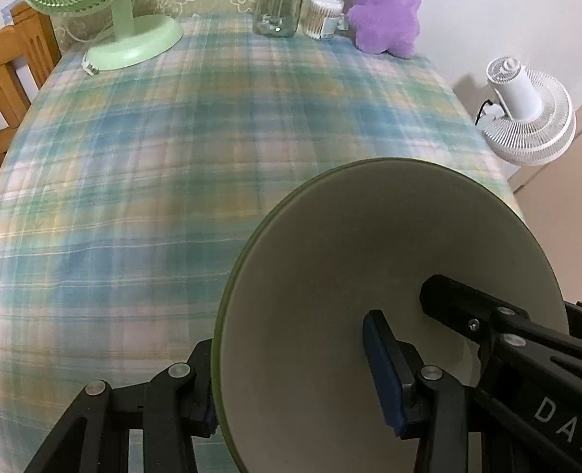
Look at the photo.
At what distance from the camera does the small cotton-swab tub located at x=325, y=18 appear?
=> Roughly 38.4 cm.
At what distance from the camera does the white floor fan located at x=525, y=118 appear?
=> Roughly 50.2 cm.
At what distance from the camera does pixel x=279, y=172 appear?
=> Roughly 28.5 cm.
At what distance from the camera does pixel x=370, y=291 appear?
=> Roughly 11.9 cm.
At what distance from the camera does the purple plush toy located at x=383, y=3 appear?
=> Roughly 36.0 cm.
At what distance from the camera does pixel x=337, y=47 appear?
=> Roughly 42.2 cm.
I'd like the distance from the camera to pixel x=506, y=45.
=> Roughly 51.1 cm.
